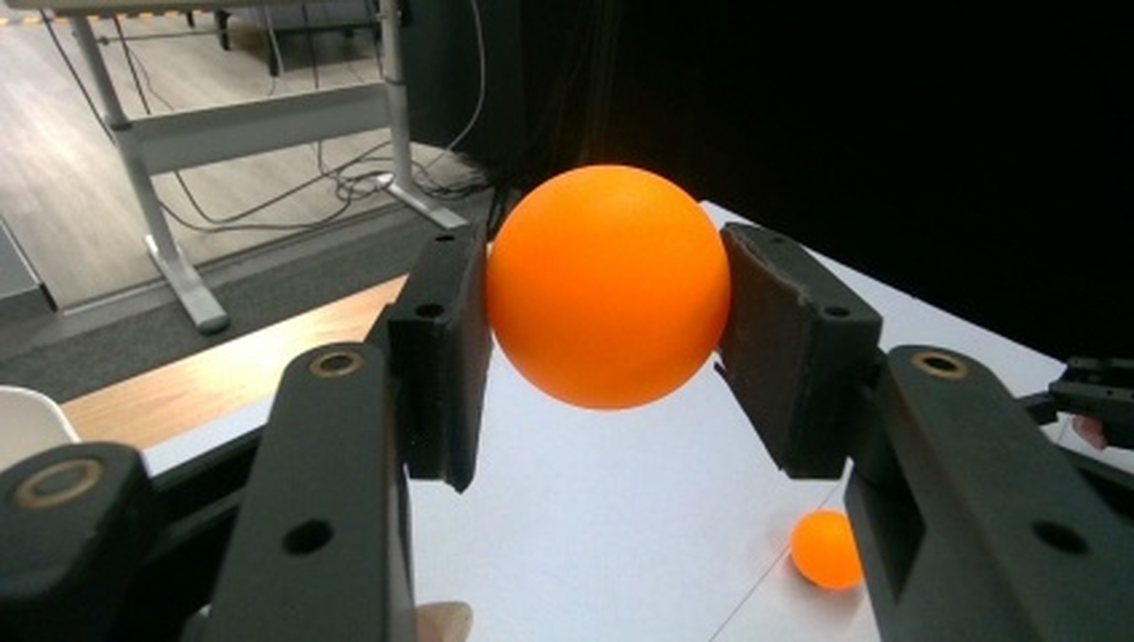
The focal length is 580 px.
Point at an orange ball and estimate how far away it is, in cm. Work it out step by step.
Position in the image: (825, 552)
Edges: (827, 512), (827, 587)
Size in pixels = 587 − 512 = 75 px
True size ≈ 3.7 cm
Depth = focal length × true size ÷ size in pixels = 580 × 3.7 ÷ 75 = 28.6 cm
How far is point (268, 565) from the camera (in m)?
0.05
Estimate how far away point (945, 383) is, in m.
0.07
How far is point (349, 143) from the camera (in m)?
2.51
